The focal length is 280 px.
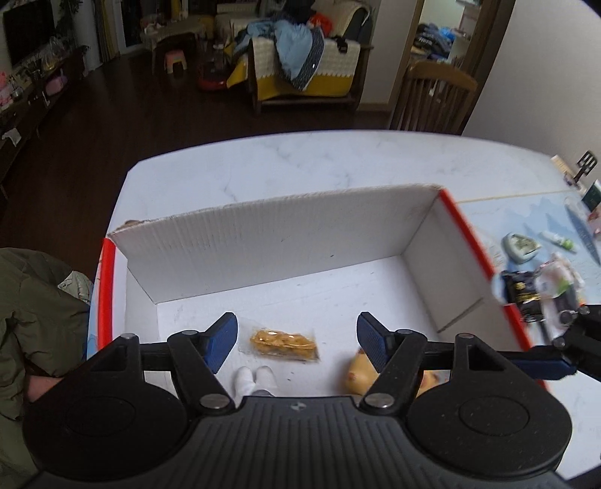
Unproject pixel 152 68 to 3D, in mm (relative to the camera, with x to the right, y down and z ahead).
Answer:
(-1531, -1924, 2208)

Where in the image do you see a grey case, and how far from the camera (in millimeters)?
(520,246), 331 millimeters

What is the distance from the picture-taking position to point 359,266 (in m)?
0.297

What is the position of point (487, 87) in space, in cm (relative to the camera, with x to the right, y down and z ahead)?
(84.3, -72.9, 88.2)

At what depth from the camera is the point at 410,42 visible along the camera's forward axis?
155.6 cm

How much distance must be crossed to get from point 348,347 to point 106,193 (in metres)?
1.562

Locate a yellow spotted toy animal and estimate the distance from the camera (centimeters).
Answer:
(359, 374), 19.6 centimeters

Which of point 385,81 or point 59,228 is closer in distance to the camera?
point 59,228

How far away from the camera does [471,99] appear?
956 millimetres

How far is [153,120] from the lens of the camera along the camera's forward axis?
5.557ft

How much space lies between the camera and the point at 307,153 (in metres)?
0.405

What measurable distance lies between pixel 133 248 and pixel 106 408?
16.1 cm

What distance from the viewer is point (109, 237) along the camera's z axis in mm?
165

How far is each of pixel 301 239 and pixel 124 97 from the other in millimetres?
2732

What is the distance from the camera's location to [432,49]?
2.426 m

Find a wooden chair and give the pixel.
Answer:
(432, 98)

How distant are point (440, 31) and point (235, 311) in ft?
13.013

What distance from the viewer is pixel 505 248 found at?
0.339m

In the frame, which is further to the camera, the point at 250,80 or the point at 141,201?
the point at 250,80

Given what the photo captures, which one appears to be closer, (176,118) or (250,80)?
(250,80)
